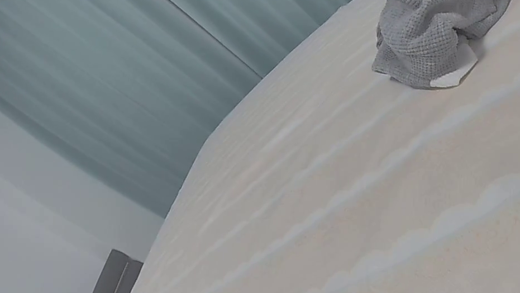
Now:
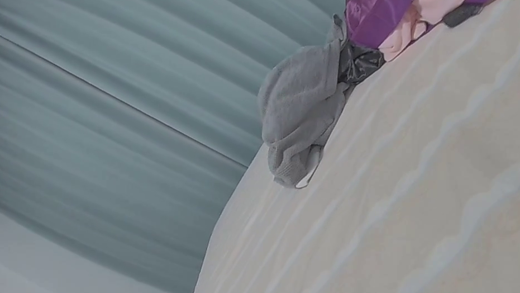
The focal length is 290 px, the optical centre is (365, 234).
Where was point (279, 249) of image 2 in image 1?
[393, 183]
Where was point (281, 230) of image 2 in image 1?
[390, 151]
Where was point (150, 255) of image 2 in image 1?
[128, 160]
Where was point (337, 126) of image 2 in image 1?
[510, 18]
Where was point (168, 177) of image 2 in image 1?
[167, 73]
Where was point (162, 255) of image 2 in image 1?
[141, 163]
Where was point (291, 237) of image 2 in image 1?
[442, 168]
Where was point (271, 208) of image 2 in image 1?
[341, 115]
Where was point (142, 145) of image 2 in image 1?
[144, 30]
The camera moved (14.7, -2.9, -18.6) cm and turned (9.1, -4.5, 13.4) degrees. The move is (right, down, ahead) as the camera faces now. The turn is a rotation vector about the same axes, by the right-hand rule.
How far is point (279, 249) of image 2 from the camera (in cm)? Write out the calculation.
Same point in image 1: (393, 183)
Lens distortion: small
With the camera's turn undone = (393, 183) rotated by (-9.1, 4.5, -13.4) degrees = (408, 221)
Disparity in x = 408 - 279 = 129 px
Pixels from centre = 408 - 365 = 43 px
Depth = (focal length * move right - pixels from centre * move ahead) / disparity = (290 * 14.7 - 43 * (-18.6)) / 129 = (4263 - (-799.8)) / 129 = 5062.8 / 129 = 39.2 cm
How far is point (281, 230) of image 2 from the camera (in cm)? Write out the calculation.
Same point in image 1: (390, 151)
Lens distortion: small
With the camera's turn undone = (390, 151) rotated by (-9.1, 4.5, -13.4) degrees = (398, 192)
Disparity in x = 398 - 281 = 117 px
Pixels from centre = 398 - 365 = 33 px
Depth = (focal length * move right - pixels from centre * move ahead) / disparity = (290 * 14.7 - 33 * (-18.6)) / 117 = (4263 - (-613.8)) / 117 = 4876.8 / 117 = 41.7 cm
